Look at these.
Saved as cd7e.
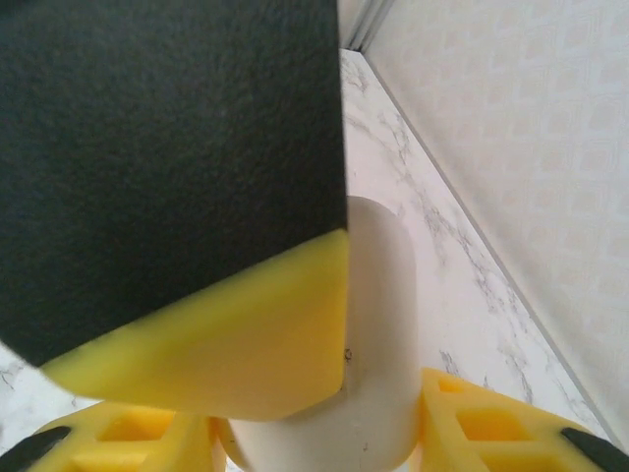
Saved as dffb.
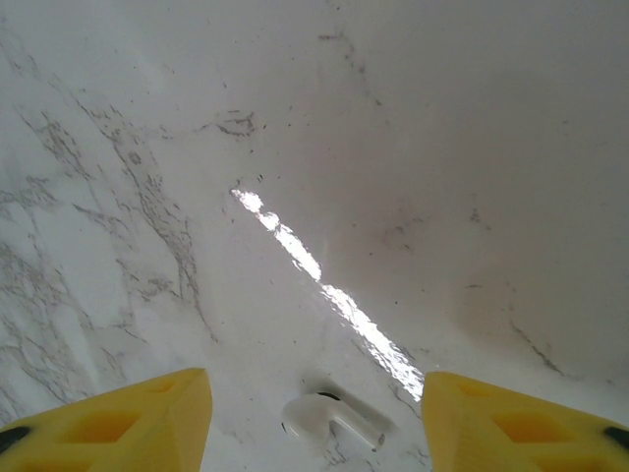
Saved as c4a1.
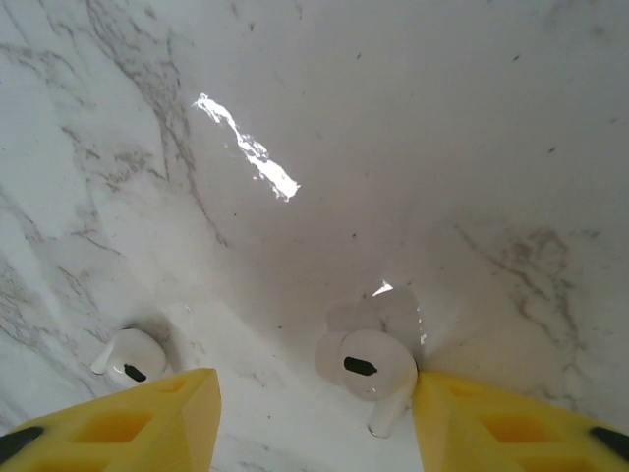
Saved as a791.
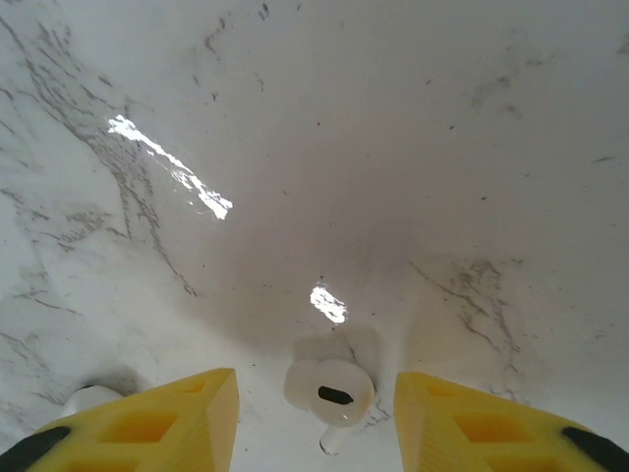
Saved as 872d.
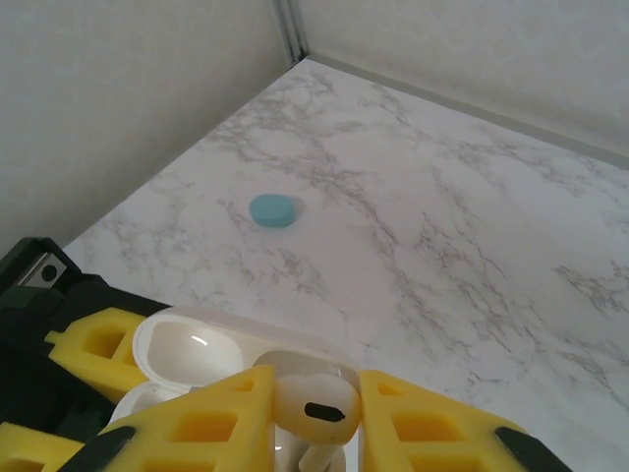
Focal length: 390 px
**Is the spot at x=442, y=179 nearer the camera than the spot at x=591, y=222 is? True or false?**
False

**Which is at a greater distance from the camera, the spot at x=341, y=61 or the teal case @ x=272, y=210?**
spot at x=341, y=61

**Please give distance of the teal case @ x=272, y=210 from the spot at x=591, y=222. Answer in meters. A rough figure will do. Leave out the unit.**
0.37

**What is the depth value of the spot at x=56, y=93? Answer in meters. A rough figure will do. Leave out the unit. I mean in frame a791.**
0.08

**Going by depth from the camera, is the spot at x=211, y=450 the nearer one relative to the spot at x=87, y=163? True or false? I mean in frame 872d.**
True

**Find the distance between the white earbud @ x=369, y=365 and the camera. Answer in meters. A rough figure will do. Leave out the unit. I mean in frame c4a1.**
0.09

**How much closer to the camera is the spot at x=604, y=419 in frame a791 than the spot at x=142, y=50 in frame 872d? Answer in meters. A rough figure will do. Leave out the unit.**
0.49

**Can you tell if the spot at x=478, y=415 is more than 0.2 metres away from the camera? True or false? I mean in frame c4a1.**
False

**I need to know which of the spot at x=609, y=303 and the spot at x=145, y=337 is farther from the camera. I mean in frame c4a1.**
spot at x=145, y=337

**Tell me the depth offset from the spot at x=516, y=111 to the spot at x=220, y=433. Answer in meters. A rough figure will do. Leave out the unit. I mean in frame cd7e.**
-0.45

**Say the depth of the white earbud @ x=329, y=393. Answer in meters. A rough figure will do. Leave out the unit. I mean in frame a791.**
0.10

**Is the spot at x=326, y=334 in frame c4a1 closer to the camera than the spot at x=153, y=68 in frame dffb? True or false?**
True

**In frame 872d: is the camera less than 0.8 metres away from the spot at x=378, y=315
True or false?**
True

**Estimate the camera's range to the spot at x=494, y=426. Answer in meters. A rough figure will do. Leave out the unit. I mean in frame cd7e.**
0.07

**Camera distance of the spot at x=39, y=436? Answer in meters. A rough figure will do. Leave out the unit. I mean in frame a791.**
0.06

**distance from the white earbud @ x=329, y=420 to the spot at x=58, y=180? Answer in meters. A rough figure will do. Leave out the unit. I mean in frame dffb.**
0.14

